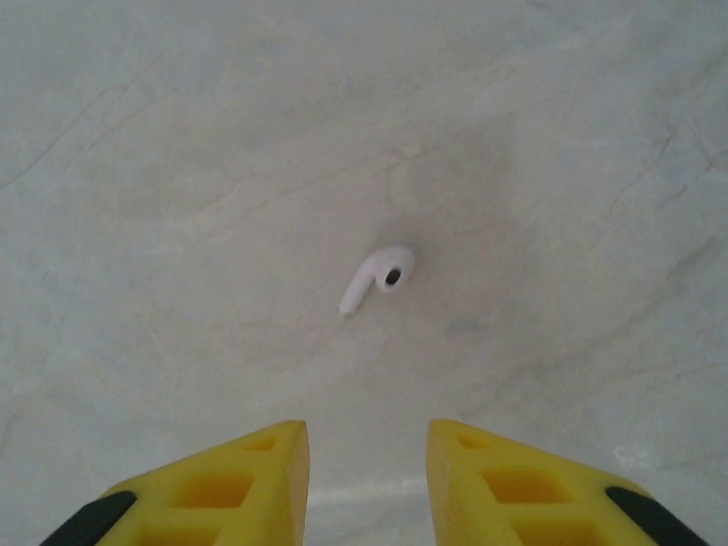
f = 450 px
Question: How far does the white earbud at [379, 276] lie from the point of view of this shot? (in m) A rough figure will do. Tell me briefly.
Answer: From where the picture was taken, the white earbud at [379, 276] is about 0.15 m away.

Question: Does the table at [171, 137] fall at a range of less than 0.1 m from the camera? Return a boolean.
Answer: false

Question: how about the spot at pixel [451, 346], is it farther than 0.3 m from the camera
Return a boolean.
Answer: false

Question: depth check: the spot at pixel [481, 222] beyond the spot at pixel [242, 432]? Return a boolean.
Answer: false

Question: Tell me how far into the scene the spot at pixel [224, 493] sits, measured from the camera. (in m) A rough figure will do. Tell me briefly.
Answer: The spot at pixel [224, 493] appears at a camera distance of 0.07 m.

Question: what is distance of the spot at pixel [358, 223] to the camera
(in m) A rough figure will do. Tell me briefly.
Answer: The distance from the camera to the spot at pixel [358, 223] is 0.15 m.

